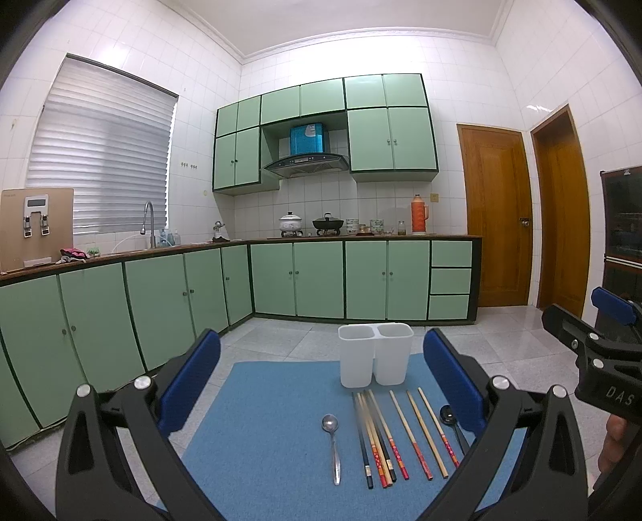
| the surface at <177, 410> camera range | 0.07 metres |
| the surface at <397, 91> depth value | 1.87 metres |
| camera-to-surface at <232, 338> distance | 1.91 metres |
| lens-to-surface at <512, 197> distance | 2.12 metres |
| nearer the camera, the surface at <151, 320> or the surface at <338, 191> | the surface at <151, 320> |
| the surface at <423, 267> depth from viewpoint | 1.96 metres |
| the surface at <177, 410> to the surface at <423, 267> straight line | 2.09 metres |
